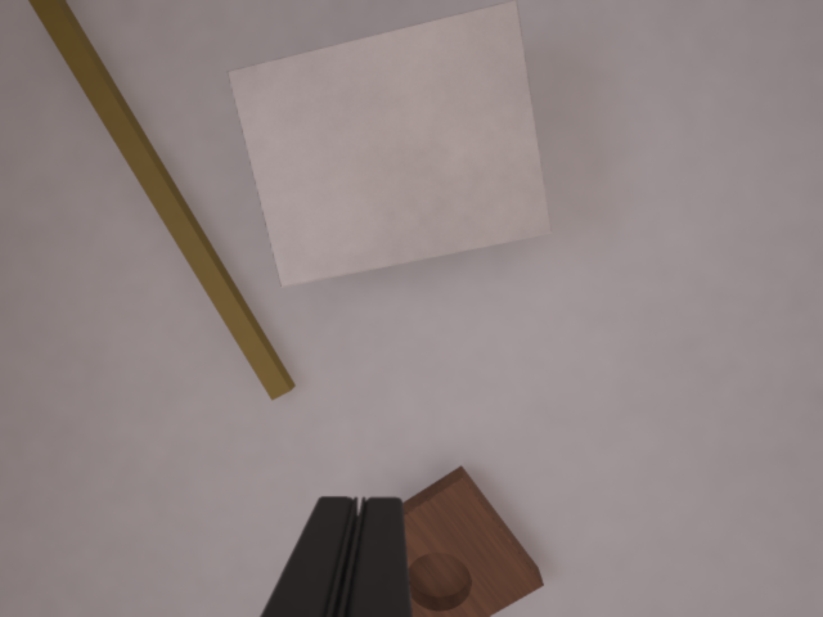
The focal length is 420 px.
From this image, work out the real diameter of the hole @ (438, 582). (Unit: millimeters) 37 mm.
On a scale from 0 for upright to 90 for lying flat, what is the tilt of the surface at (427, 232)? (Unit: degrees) 90°.
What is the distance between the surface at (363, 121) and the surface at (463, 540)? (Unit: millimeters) 218 mm.
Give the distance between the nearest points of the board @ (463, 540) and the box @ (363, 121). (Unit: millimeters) 120 mm.
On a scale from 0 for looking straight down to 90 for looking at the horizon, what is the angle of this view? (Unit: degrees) 10°.
